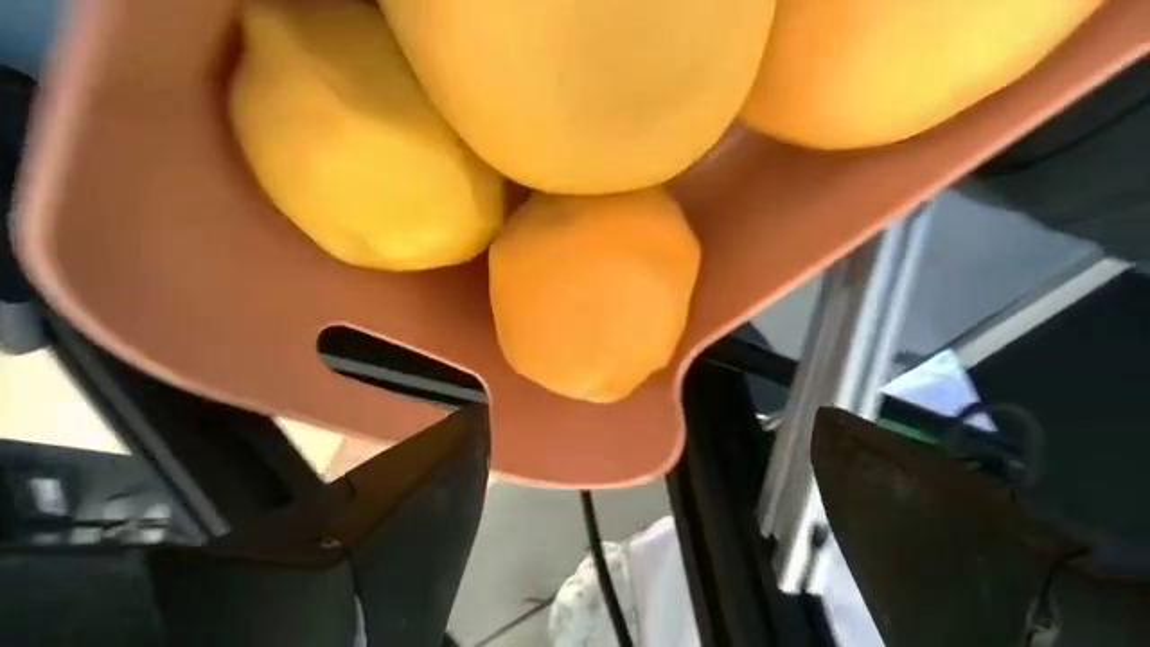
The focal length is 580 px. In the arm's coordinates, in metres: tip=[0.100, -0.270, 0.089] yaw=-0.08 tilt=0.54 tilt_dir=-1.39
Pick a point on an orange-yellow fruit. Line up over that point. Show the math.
Orange-yellow fruit: at (593, 257)
Where the gripper would land: (603, 306)
Gap right in the picture ≈ -0.001 m
Gap up in the picture ≈ 0.009 m
Picture right, in the arm's axes = (cos(yaw), sin(yaw)) = (cos(-0.08), sin(-0.08)) = (0.997, -0.080)
Picture up, in the arm's axes = (-sin(yaw), cos(yaw)) = (0.080, 0.997)
Move = gap right * picture right + gap up * picture up = -0.001 * (0.997, -0.080) + 0.009 * (0.080, 0.997) = (0.000, 0.009) m
New position = tip + move = (0.100, -0.270) + (0.000, 0.009) = (0.100, -0.261) m
Length of the move = sqrt(0.000^2 + 0.009^2) = 0.009 m
Lined up before the move (within 0.02 m)? 0.009 < 0.02, so yes
